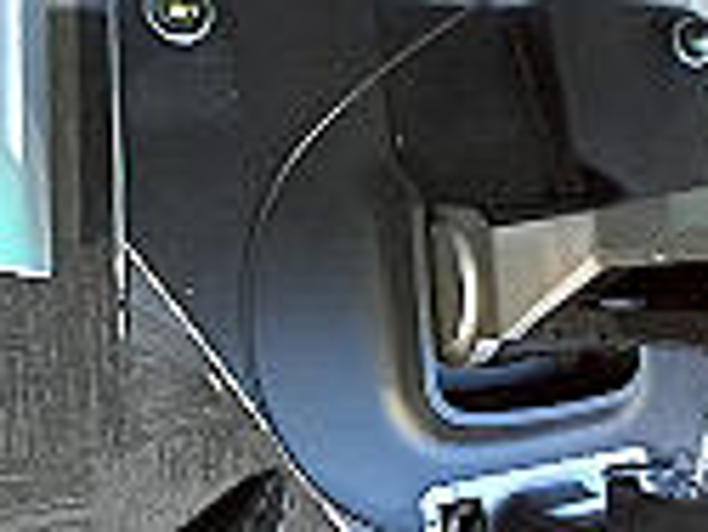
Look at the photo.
[request] Work out how far the surface at (x=314, y=155) is from the camera's viewpoint. (in mm) Roughly is fine. Tell me briefly.
[reply] Depth: 432 mm.
[request] Which is more close to camera, the surface at (x=438, y=189) or the surface at (x=416, y=500)? Tell me briefly.
[reply] Going with the surface at (x=416, y=500).
[request] Which of these two is further from the camera: the surface at (x=297, y=195), the surface at (x=642, y=257)? Tell me briefly.
[reply] The surface at (x=297, y=195) lies farther out.
[request] The surface at (x=297, y=138) closer than 910 mm to the lens?
[reply] yes
